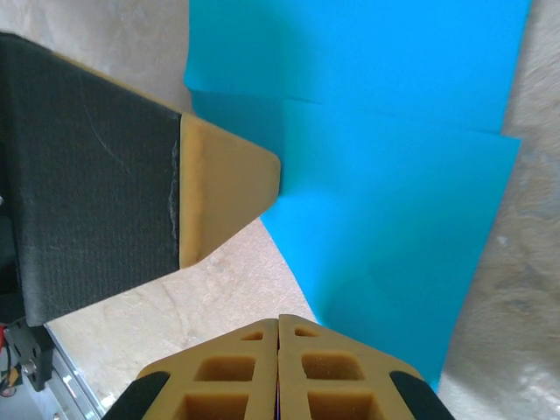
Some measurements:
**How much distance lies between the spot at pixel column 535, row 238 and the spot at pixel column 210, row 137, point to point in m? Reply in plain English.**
The distance is about 0.072 meters.

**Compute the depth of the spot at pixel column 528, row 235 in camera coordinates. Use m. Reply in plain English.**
Looks like 0.072 meters.

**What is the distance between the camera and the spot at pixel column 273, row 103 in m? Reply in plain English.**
Roughly 0.104 meters from the viewpoint.

